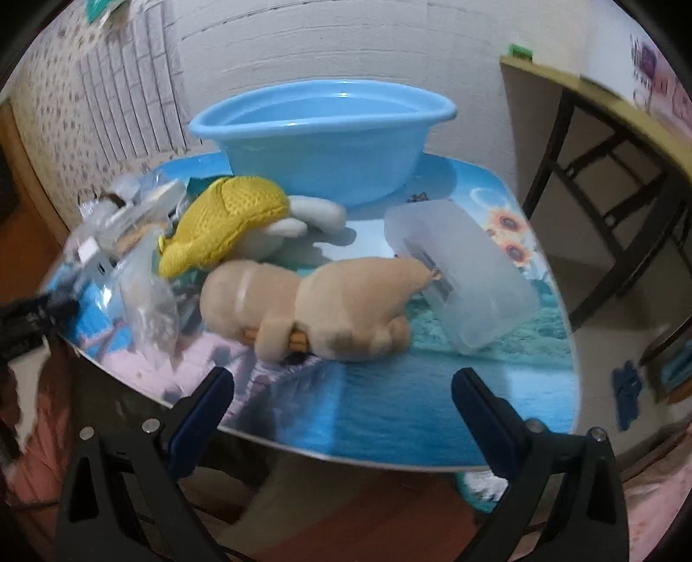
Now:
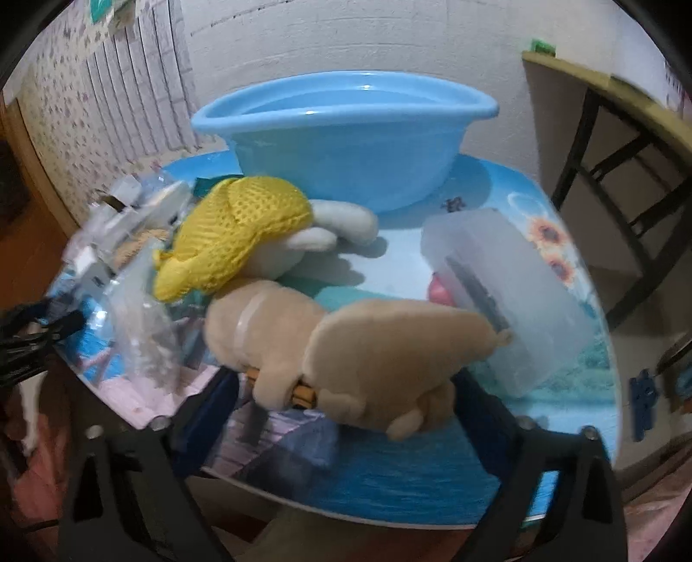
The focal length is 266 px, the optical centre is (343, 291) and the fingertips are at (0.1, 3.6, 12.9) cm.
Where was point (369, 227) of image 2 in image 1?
[338, 218]
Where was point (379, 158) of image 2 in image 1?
[348, 160]
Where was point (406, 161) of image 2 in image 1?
[371, 162]
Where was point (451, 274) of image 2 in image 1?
[407, 253]
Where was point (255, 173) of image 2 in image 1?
[244, 173]
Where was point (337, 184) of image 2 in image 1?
[313, 183]
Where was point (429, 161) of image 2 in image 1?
[396, 160]
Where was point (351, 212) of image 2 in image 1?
[323, 205]
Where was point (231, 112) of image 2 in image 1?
[223, 119]
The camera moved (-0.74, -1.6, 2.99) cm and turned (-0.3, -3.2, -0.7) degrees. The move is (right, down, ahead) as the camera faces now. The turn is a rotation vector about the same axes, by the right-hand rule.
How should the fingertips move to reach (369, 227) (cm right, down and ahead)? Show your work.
Same point in image 1: (338, 218)
Lens distortion: small
With the camera's turn undone = (338, 218) rotated by (0.3, 3.2, 0.7) degrees = (354, 216)
Shift in x = 354 - 369 = -15 px
Pixels from centre = 354 - 343 = 11 px
Depth = (focal length * move right - pixels from centre * move ahead) / shift = (266 * (-0.74) - 11 * 2.99) / (-15) = (-196.84 - 32.89) / (-15) = -229.73 / (-15) = 15.3 cm
Right of the camera = (x - centre x) * depth / focal length = (369 - 343) * 15.3 / 266 = 1.5 cm
Down from the camera = (y - centre y) * depth / focal length = (227 - 291) * 15.3 / 266 = -3.7 cm
From the fingertips = (right, down, depth) - fingertips = (1.5, -3.7, 15.3) - (0.1, 3.6, 12.9) = (1.4, -7.3, 2.4) cm
Would closing now pinch that exact spot? no
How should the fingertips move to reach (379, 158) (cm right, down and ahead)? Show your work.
Same point in image 1: (348, 160)
Lens distortion: too large to triangulate
Depth by eye ≈ 14.2 cm
Right of the camera ≈ 2.1 cm
Down from the camera ≈ -7.9 cm
From the fingertips = (right, down, depth) - fingertips = (2.1, -7.9, 14.2) - (0.1, 3.6, 12.9) = (2.0, -11.5, 1.3) cm
Would closing now pinch that exact spot? no
